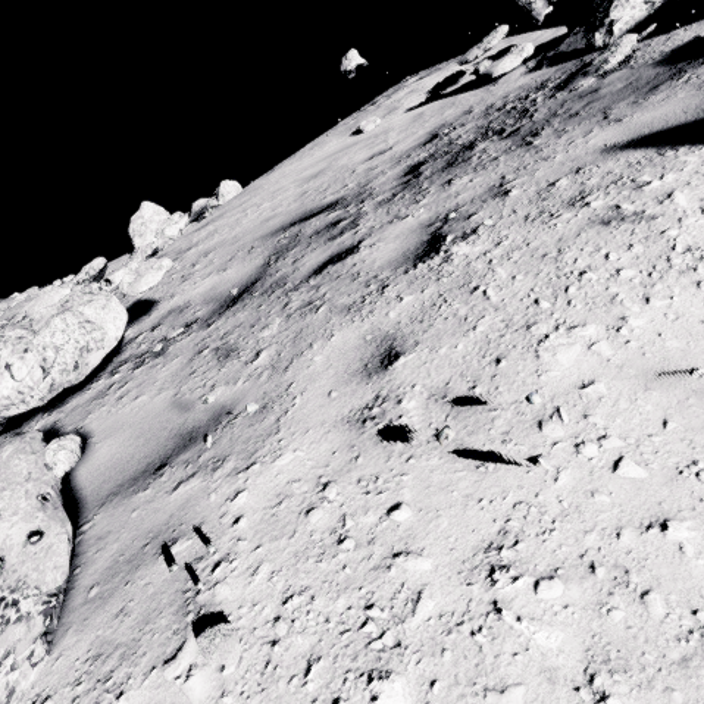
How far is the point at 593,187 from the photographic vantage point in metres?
3.24

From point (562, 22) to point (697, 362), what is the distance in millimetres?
13418

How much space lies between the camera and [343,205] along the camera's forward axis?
587cm

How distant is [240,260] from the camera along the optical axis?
18.3 ft

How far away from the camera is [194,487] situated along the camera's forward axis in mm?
2199

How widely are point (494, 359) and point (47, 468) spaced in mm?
2319

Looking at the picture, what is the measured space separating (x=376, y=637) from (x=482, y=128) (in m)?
6.21

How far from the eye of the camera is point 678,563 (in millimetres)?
1301

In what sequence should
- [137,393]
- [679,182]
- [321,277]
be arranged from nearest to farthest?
[679,182] → [137,393] → [321,277]

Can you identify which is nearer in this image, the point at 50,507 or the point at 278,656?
the point at 278,656

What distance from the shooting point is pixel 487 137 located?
224 inches

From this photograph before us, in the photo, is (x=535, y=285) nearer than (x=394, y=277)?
Yes

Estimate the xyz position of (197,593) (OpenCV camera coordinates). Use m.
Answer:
(-0.55, 0.85, 1.62)

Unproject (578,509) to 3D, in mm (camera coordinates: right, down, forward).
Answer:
(694, 488, 1507)

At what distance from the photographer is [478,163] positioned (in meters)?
4.98

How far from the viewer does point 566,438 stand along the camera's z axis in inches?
69.2

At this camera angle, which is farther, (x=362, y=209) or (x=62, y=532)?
(x=362, y=209)

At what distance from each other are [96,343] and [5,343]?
611 millimetres

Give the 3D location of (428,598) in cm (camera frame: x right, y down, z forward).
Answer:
(22, 72, 138)

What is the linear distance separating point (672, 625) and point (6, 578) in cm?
223

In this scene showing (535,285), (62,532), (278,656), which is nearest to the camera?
(278,656)

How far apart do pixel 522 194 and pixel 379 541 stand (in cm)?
302

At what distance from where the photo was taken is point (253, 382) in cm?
289
